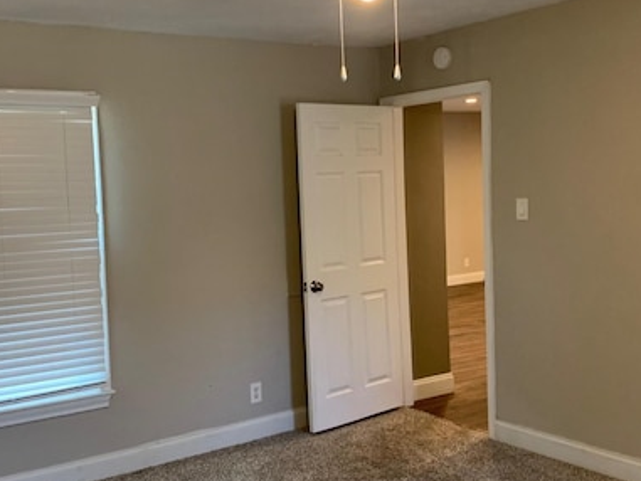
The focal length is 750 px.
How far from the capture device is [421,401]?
5153 millimetres

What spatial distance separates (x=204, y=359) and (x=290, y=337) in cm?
60

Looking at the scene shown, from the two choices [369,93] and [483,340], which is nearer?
[369,93]

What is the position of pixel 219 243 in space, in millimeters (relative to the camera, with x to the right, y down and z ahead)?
(-587, 15, 4362)

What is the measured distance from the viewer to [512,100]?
13.5ft

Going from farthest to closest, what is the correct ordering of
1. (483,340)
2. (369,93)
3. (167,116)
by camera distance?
(483,340)
(369,93)
(167,116)

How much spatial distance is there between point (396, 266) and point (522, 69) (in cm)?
150

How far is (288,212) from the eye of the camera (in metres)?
4.62

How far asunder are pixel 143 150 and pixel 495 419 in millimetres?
2511

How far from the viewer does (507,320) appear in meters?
4.25

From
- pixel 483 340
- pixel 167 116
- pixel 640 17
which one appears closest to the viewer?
pixel 640 17

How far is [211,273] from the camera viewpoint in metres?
4.33

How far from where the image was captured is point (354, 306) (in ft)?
15.4

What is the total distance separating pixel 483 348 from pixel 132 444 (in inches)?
138

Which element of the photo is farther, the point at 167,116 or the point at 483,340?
the point at 483,340

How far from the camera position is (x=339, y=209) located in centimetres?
460

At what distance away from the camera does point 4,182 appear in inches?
144

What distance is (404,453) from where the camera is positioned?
4.17 meters

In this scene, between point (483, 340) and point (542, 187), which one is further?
point (483, 340)

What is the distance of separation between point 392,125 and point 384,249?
80cm

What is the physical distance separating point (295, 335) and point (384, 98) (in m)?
1.65

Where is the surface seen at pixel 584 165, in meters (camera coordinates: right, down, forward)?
(1.32, -0.38, 3.78)

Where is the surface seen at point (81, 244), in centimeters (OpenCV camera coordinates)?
(-124, 2, 389)
